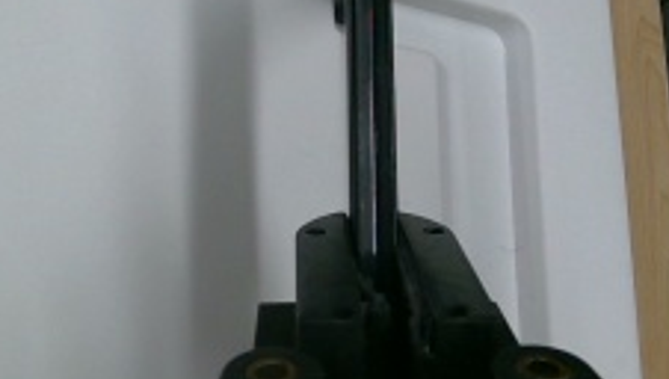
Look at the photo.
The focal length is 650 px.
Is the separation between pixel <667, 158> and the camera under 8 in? No
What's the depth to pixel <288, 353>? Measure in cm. From the viewpoint of this photo, pixel <288, 353> is 7.4 cm away.
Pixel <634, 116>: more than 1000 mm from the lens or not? No
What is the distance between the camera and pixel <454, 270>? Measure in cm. The distance from the camera to pixel <454, 270> is 9.1 cm.
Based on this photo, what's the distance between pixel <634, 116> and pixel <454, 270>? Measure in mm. The actual distance between pixel <634, 116> and pixel <454, 270> is close to 382 mm.
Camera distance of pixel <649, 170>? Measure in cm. The estimated depth of pixel <649, 170> from the camera is 42.2 cm.
